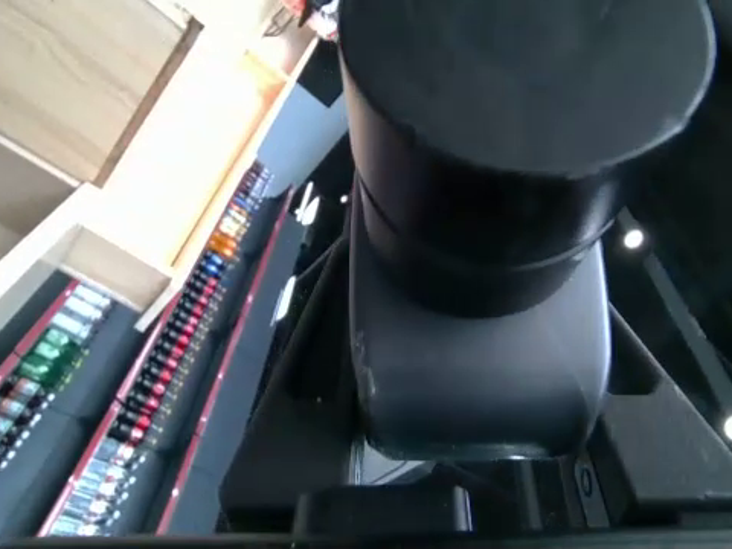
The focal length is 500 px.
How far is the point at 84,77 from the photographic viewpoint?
0.686 metres

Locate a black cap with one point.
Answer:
(526, 92)

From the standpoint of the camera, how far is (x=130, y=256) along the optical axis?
862mm

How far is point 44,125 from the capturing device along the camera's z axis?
728 millimetres

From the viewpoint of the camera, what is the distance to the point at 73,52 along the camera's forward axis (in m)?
0.668

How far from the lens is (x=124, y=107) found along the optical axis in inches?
27.74

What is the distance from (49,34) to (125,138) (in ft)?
0.475

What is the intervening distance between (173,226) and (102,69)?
417 millimetres

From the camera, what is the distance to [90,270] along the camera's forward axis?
0.880 m

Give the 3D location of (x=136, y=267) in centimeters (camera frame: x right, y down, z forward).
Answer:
(-38.7, -1.2, 87.5)

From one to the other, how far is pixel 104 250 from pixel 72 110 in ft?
0.774

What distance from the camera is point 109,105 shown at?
0.705 meters

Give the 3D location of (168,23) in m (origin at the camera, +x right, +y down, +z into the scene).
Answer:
(-0.245, -0.313, 0.638)

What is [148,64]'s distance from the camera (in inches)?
26.36
